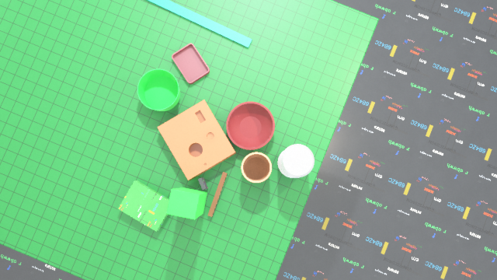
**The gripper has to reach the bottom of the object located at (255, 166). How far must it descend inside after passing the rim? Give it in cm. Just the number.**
7.9

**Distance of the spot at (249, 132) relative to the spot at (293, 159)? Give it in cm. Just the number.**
15.9

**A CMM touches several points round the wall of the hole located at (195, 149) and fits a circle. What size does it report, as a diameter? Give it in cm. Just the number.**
3.0

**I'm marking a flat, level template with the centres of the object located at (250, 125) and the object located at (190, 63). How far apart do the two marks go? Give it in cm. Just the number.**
19.5

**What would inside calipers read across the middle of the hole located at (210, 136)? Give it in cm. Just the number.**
1.6

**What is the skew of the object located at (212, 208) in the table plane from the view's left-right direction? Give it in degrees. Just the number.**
71

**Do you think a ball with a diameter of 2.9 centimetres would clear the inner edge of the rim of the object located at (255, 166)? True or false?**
True.

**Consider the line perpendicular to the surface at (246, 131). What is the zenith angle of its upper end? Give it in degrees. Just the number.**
1

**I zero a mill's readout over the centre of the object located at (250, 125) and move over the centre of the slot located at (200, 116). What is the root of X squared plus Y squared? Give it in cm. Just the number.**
10.9

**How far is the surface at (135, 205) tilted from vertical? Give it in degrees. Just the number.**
90

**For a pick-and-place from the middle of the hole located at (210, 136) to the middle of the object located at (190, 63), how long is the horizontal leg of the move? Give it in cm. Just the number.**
17.2

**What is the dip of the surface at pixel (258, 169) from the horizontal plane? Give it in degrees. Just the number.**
0

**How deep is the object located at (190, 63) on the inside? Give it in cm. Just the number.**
1.0

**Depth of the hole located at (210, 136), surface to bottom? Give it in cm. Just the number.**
0.5

